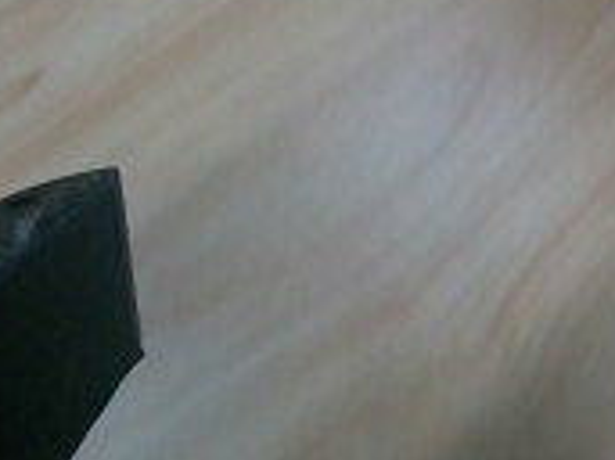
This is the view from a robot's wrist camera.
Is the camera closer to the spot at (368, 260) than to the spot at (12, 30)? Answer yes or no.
Yes.
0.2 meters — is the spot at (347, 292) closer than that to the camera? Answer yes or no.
Yes.
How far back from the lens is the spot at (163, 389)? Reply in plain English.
Relative to the camera, the spot at (163, 389) sits at a depth of 0.145 meters.
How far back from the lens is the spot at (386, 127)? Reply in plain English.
The depth of the spot at (386, 127) is 0.162 meters.
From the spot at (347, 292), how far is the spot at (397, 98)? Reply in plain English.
The distance of the spot at (347, 292) from the spot at (397, 98) is about 0.044 meters.
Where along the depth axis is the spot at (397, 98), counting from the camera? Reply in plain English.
Looking through the camera, the spot at (397, 98) is about 0.165 meters away.
